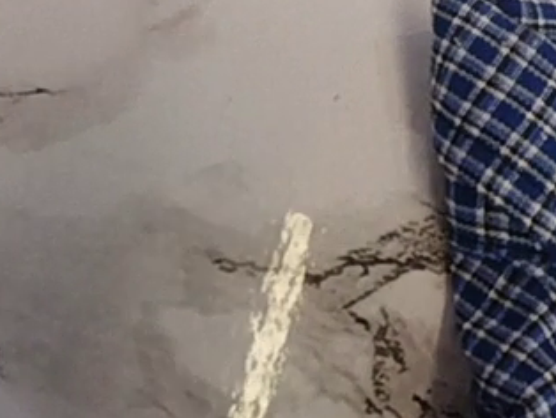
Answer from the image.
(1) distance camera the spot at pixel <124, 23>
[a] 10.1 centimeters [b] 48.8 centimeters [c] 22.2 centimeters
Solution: [a]
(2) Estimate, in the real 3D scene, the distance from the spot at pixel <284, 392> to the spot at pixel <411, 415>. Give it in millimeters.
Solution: 24 millimeters
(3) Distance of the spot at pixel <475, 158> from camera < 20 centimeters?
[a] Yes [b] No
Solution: [a]
